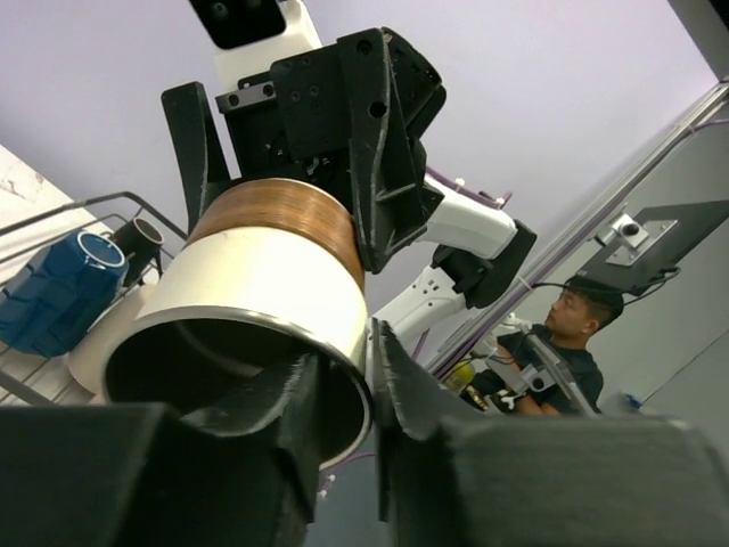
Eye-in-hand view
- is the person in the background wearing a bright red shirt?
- no, it's dark
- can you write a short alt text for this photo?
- a wrist camera view of a robot workspace with cups, a dish rack and a person in the background.
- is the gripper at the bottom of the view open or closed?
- mostly closed, on the cup's rim
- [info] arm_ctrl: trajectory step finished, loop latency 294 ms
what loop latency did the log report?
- the log reported a loop latency of 294 ms.
- Is the spot at pixel <614, 124> nearer to the camera than the blue cup located at <57, 291>, or the other way round? Reply in plain English.
- The blue cup located at <57, 291> is nearer.
